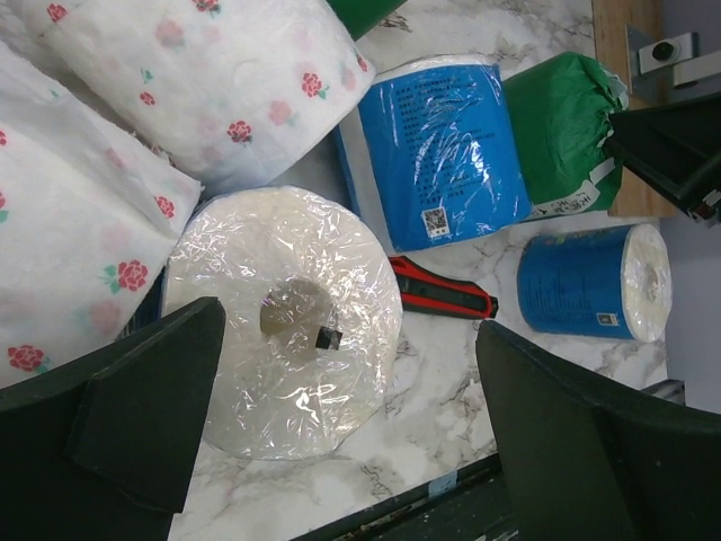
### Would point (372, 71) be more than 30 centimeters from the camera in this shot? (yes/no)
No

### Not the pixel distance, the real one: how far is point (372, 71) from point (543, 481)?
18.6 centimeters

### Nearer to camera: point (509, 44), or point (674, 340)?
Point (509, 44)

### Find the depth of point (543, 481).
9.4 centimeters

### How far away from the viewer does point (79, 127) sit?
12.1 centimeters

